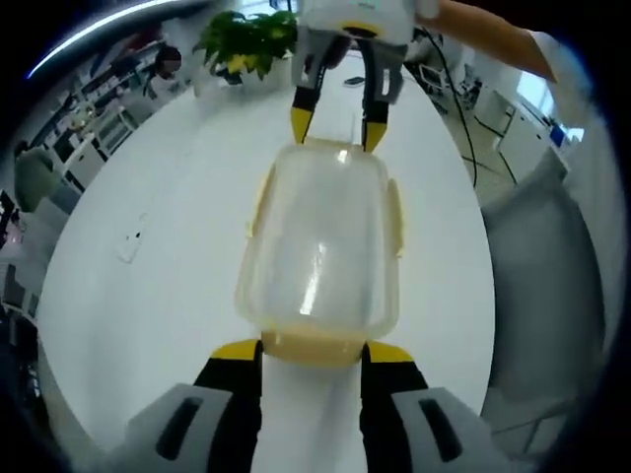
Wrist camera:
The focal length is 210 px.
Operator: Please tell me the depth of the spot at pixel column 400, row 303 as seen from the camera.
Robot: 21.7 cm
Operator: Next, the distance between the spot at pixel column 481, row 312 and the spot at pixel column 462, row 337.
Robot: 4.8 cm
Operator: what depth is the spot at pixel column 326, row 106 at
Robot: 44.3 cm
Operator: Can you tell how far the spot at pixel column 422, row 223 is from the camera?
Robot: 26.6 cm
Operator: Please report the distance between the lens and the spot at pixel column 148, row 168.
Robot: 37.8 cm
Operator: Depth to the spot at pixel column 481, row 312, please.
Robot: 19.7 cm
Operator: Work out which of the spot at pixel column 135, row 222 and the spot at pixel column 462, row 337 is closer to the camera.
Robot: the spot at pixel column 462, row 337
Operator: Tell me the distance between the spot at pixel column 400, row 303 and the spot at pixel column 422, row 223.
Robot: 12.3 cm
